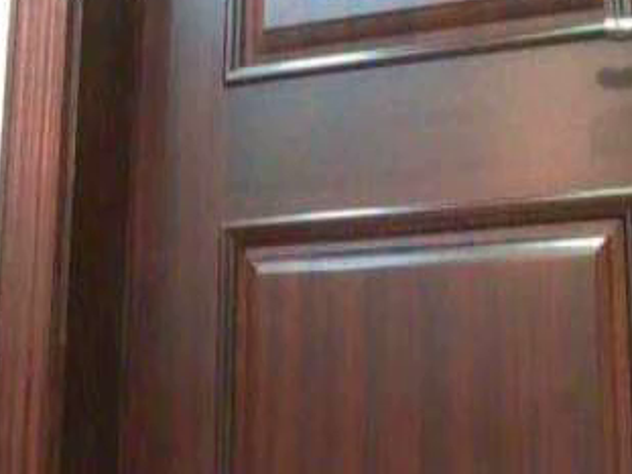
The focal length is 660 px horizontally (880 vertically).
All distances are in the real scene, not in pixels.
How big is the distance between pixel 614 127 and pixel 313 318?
342 mm

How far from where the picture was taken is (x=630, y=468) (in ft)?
1.916

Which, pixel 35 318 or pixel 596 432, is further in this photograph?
pixel 35 318

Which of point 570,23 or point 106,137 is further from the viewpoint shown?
point 106,137

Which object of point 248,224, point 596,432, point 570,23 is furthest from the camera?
point 248,224

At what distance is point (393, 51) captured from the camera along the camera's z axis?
0.730m

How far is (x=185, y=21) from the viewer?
81.8 centimetres

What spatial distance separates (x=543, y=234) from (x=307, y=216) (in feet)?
0.822

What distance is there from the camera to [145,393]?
750mm

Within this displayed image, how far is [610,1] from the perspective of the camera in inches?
26.18

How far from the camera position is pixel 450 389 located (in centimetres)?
65.0

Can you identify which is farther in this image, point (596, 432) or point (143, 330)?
point (143, 330)

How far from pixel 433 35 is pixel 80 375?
0.458 meters

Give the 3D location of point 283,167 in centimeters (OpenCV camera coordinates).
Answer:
(-3.4, -5.6, 74.7)

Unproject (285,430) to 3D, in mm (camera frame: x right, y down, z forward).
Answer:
(-31, 154, 698)

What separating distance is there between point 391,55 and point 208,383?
335mm

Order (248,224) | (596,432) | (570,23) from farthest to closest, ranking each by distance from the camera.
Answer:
(248,224), (570,23), (596,432)

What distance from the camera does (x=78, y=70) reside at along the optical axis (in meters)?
0.735

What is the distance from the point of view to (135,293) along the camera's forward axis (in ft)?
2.541

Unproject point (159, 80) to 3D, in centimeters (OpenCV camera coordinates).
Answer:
(-18.2, -13.6, 81.5)

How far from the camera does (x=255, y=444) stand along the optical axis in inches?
27.76

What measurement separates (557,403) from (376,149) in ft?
0.899

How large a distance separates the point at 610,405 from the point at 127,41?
2.012ft
